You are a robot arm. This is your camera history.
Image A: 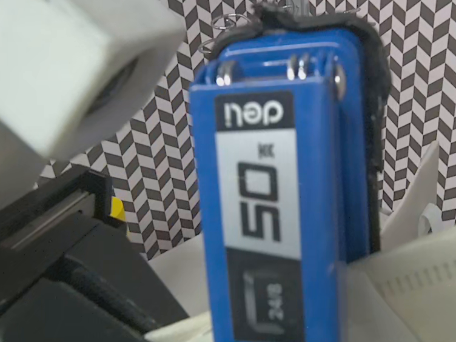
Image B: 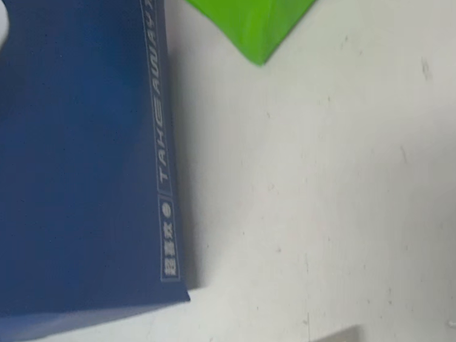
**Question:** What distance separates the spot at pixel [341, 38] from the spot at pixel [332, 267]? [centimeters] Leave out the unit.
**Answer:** 11.3

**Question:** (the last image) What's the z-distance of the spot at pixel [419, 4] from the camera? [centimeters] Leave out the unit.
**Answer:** 19.8

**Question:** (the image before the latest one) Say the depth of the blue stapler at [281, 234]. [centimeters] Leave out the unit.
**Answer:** 6.3

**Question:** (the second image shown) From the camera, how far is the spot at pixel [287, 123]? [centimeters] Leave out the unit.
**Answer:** 22.0

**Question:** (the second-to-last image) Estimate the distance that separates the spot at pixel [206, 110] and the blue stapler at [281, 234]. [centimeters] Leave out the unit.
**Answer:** 2.1

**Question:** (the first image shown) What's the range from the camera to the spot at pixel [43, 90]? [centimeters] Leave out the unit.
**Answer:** 7.0

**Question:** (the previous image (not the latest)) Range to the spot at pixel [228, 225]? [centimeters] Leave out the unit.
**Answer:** 6.6

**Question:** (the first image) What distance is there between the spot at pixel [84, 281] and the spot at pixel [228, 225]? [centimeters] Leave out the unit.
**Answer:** 7.4

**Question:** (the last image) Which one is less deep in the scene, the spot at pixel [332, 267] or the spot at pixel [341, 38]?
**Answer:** spot at pixel [332, 267]

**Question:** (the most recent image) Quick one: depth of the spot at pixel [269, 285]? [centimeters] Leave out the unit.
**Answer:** 20.2

